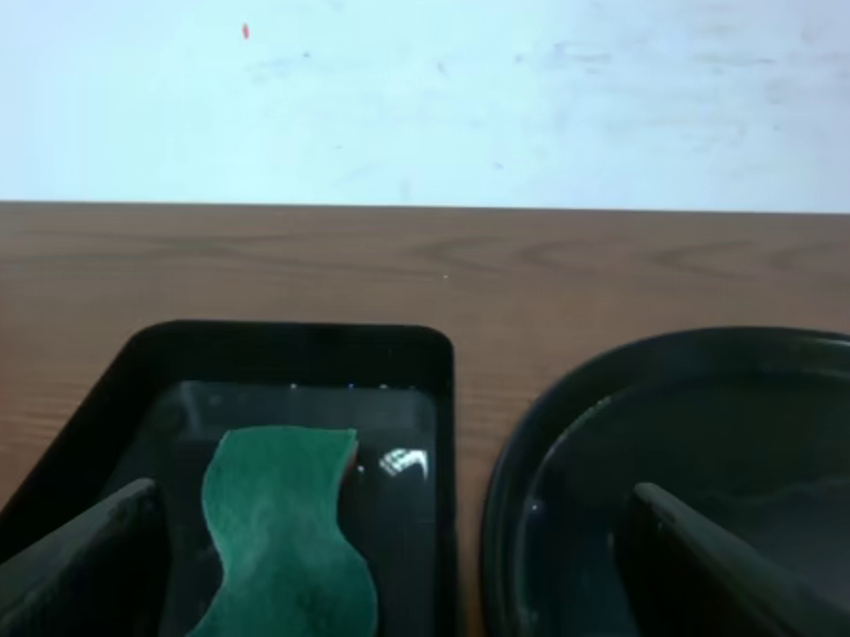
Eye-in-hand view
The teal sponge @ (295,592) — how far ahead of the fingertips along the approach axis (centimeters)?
8.5 centimeters or so.
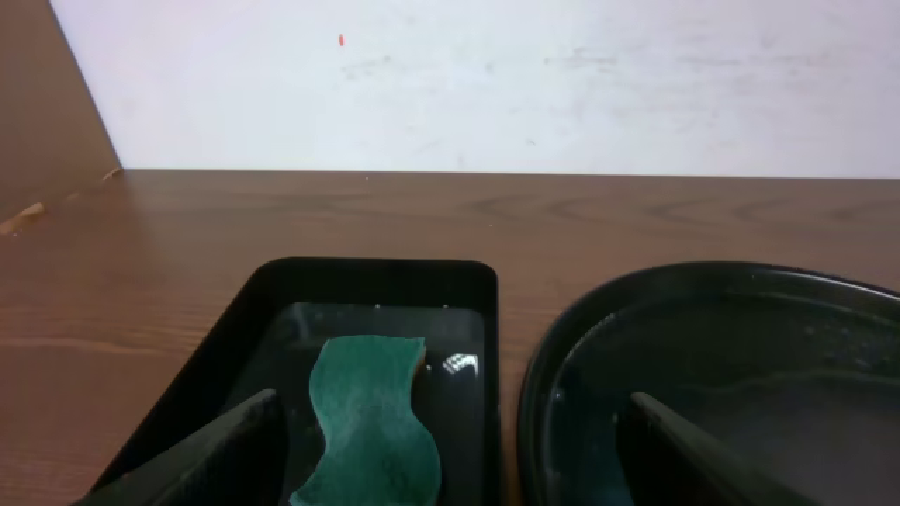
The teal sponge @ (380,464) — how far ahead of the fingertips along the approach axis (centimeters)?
8.4 centimeters or so.
